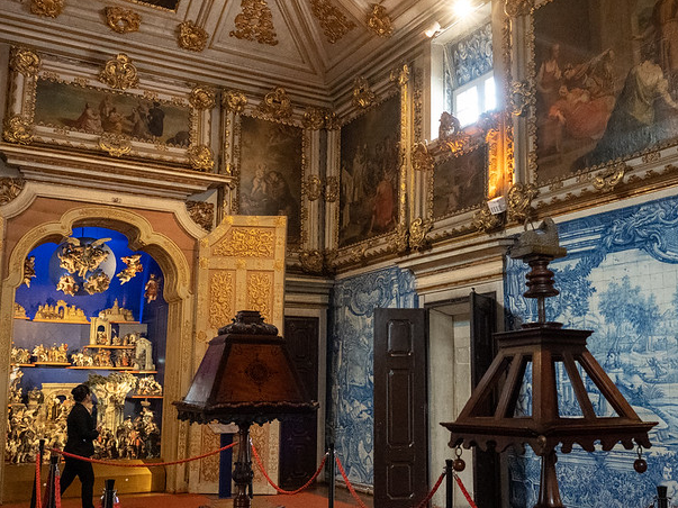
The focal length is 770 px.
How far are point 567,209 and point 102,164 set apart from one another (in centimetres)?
737

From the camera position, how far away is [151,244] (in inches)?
505

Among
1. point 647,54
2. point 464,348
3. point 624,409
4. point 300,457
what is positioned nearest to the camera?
point 624,409

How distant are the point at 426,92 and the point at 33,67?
6183mm

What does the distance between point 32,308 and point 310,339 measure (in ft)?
18.0

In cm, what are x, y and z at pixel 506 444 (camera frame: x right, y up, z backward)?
(79, -90, -355)

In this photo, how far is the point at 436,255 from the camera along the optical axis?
35.4 ft

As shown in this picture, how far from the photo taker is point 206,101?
13532 millimetres

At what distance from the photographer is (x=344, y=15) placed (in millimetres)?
13124

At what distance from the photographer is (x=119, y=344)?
15.1 m

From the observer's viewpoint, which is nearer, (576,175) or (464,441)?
(464,441)

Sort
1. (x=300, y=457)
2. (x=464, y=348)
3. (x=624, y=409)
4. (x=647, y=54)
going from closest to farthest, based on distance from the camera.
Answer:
(x=624, y=409) → (x=647, y=54) → (x=464, y=348) → (x=300, y=457)

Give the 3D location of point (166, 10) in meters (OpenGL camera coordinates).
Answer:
(-2.83, 4.03, -12.96)

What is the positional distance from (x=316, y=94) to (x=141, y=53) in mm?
3262

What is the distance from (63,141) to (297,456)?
254 inches

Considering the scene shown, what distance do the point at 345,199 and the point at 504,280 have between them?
5.03 meters

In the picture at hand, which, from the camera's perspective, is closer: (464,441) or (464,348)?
(464,441)

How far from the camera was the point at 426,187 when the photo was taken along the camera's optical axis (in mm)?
11601

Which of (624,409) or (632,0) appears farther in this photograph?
(632,0)

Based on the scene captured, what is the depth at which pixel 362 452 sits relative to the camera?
12.7 m

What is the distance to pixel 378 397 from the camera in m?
10.7

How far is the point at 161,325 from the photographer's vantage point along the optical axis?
15.1m

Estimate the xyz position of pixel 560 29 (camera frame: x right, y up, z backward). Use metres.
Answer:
(2.74, 2.78, -9.32)
